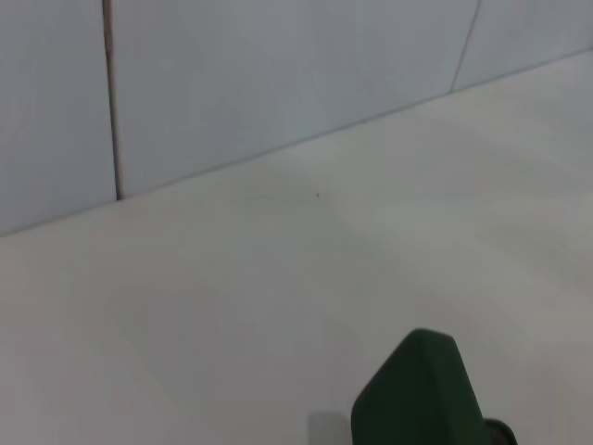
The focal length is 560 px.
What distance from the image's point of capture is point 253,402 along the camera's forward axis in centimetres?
42.0

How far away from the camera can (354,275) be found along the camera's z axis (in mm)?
529

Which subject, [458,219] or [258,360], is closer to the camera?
[258,360]

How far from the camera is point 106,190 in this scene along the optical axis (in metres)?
0.542

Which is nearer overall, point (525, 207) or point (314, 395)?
point (314, 395)

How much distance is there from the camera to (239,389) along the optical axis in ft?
1.399

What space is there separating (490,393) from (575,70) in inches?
27.88

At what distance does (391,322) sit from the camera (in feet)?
1.616

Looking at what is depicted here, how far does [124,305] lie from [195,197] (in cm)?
15.5

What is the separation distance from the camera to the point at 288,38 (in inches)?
21.85

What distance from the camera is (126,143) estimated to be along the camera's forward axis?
20.47 inches

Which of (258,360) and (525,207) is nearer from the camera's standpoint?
(258,360)

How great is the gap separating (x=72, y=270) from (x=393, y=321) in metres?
0.283

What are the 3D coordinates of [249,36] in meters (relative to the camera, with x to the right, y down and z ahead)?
(-0.038, -0.175, 0.526)

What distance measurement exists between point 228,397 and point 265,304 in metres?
0.094

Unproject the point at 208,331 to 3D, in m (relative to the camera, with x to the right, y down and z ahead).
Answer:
(-0.067, 0.087, 0.463)

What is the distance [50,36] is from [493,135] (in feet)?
1.835

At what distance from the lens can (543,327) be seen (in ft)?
1.666

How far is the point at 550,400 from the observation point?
0.451 m

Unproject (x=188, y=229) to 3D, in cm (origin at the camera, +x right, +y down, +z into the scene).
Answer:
(-9.9, 0.4, 55.0)

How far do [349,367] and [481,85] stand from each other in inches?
21.63
